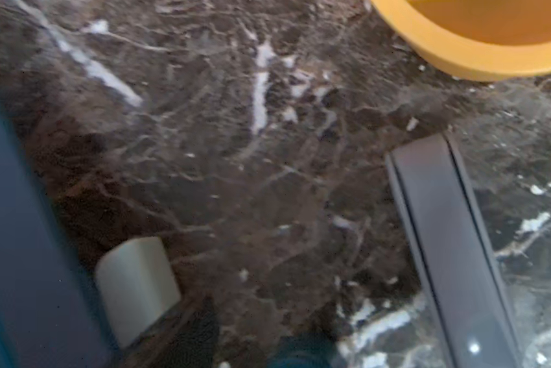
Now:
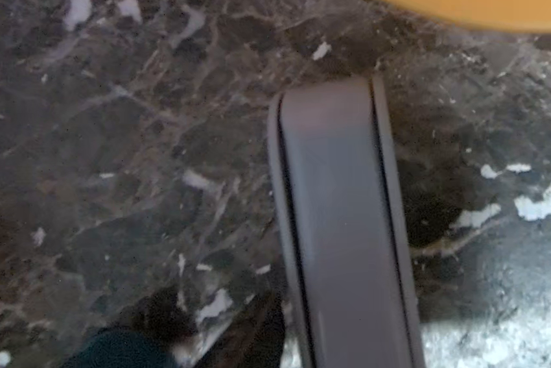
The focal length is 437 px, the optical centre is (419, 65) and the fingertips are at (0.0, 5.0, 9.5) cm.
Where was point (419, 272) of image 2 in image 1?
[501, 268]
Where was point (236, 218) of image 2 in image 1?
[370, 245]
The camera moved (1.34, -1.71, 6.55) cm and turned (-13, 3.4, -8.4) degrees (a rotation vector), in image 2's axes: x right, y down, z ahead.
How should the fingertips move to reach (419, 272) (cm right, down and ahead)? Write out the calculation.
In image 1: (501, 268)
Lens distortion: small
Without the rotation = (501, 268) rotated by (13, -3.4, 8.4) degrees = (448, 163)
Shift in y = 163 - 272 = -109 px
Pixels from centre = 163 - 65 = 98 px
Depth = (focal length * move down - pixels from centre * move ahead) / shift = (437 * (-1.71) - 98 * 6.55) / (-109) = (-747.27 - 641.9) / (-109) = -1389.17 / (-109) = 12.7 cm
Right of the camera ≈ 0.0 cm
Down from the camera ≈ 5.7 cm
From the fingertips = (right, down, depth) - fingertips = (0.0, 5.7, 12.7) - (0.0, 5.0, 9.5) = (0.0, 0.7, 3.2) cm
Between the fingers? no
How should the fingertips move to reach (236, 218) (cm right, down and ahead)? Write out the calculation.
In image 1: (370, 245)
Lens distortion: small
Without the rotation = (370, 245) rotated by (13, -3.4, 8.4) degrees = (330, 128)
Shift in x = 330 - 236 = 94 px
Pixels from centre = 330 - 419 = -89 px
Depth = (focal length * move right - pixels from centre * move ahead) / shift = (437 * 1.34 - (-89) * 6.55) / 94 = (585.58 - (-582.95)) / 94 = 1168.53 / 94 = 12.4 cm
Right of the camera ≈ -5.2 cm
Down from the camera ≈ 4.1 cm
From the fingertips = (right, down, depth) - fingertips = (-5.2, 4.1, 12.4) - (0.0, 5.0, 9.5) = (-5.2, -0.9, 2.9) cm
Between the fingers? no
